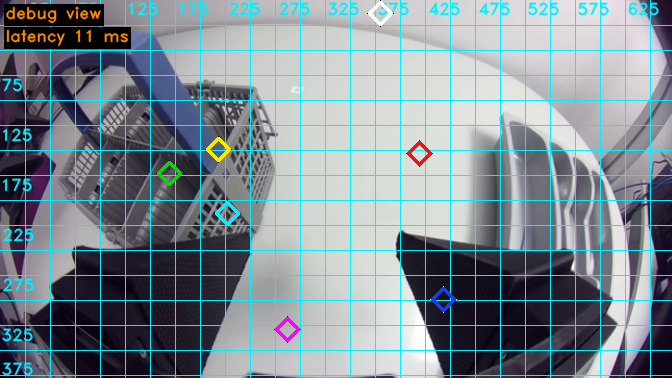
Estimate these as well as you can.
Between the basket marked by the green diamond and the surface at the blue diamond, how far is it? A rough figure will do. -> That's roughly 19 cm.
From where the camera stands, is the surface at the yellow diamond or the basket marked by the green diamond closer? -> The surface at the yellow diamond is nearer the lens.
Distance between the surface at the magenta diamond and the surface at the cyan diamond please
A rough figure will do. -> Straight line: 12 cm.
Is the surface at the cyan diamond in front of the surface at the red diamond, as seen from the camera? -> Yes
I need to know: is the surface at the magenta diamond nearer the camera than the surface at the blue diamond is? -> No
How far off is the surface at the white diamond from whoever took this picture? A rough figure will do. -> The camera is 45 cm from the surface at the white diamond.
